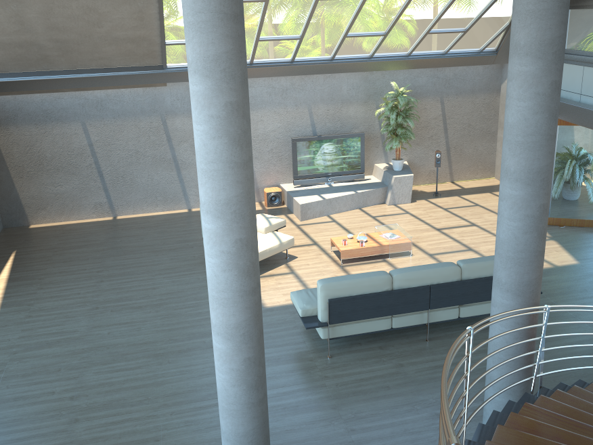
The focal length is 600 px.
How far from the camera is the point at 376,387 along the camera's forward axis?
6.43m

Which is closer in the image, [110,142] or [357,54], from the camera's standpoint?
[357,54]

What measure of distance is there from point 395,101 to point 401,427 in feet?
26.2

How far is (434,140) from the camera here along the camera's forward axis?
13.5m

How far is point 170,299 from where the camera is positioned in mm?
8635

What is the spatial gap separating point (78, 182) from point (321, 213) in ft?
16.0

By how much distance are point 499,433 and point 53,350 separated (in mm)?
5612

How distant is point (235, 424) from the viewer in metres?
4.55

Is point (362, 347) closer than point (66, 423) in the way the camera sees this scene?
No

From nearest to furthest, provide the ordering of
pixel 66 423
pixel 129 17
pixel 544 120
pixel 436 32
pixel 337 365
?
1. pixel 544 120
2. pixel 66 423
3. pixel 337 365
4. pixel 129 17
5. pixel 436 32

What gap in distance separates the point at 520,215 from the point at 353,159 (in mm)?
8304

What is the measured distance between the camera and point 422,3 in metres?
9.55

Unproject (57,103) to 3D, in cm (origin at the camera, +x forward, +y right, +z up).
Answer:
(1148, -456, 226)

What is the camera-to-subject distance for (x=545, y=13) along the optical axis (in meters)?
4.08

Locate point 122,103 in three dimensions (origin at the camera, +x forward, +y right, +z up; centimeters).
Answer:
(1174, -339, 233)

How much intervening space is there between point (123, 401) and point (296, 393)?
1818 mm

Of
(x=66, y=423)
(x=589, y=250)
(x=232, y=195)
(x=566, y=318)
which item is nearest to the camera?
(x=232, y=195)

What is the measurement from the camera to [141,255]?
10.3 m

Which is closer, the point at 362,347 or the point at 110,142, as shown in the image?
the point at 362,347

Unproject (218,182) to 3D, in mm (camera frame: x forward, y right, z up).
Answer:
(3931, -511, 262)

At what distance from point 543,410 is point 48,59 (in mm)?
8926

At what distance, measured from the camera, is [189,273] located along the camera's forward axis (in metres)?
9.51

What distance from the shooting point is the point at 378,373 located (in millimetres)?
6674
